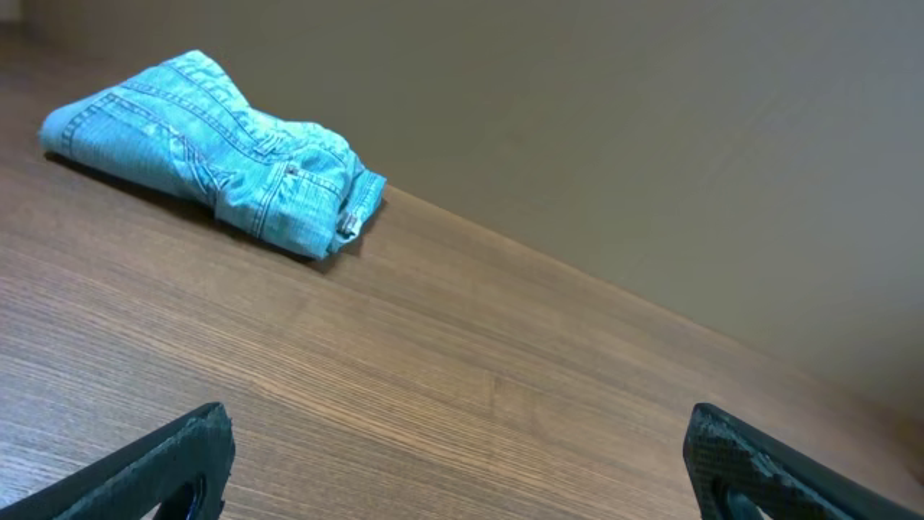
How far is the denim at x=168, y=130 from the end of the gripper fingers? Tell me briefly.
The denim lies roughly 39.7 cm from the fingertips.

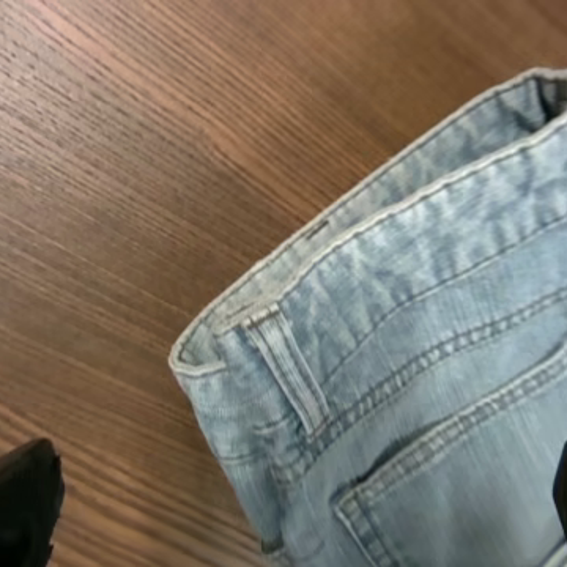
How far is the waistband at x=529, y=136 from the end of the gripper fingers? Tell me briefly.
The waistband lies roughly 17.3 cm from the fingertips.

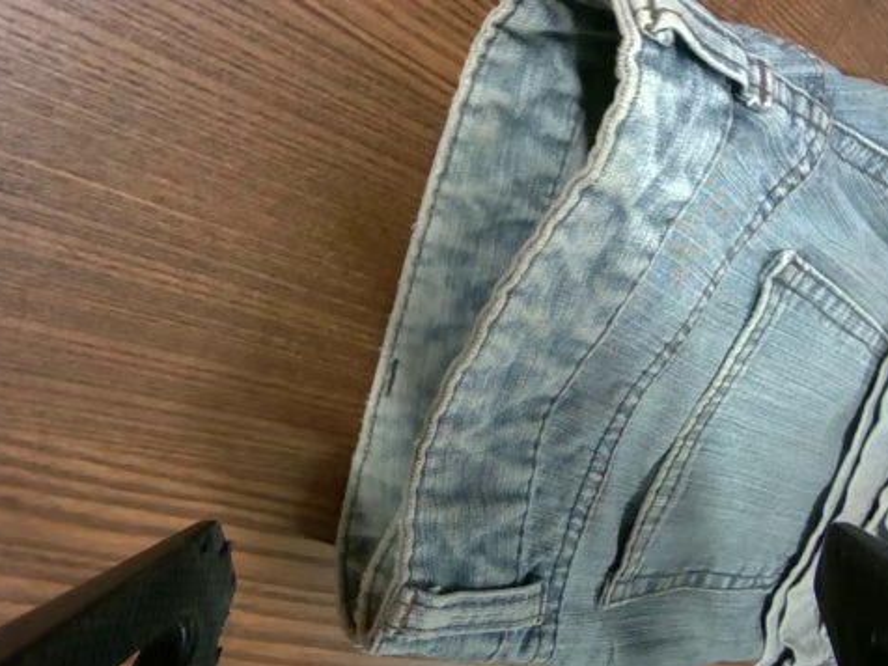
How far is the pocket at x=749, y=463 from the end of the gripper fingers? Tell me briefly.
The pocket at x=749, y=463 lies roughly 17.0 cm from the fingertips.

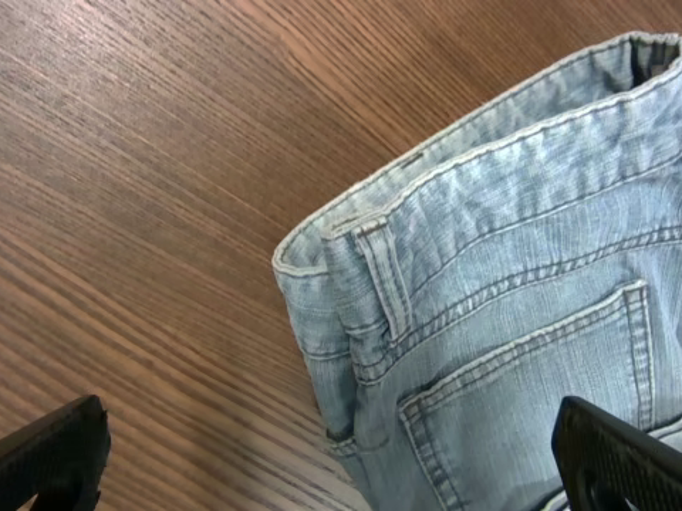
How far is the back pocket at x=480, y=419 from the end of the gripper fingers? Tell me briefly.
The back pocket lies roughly 15.2 cm from the fingertips.

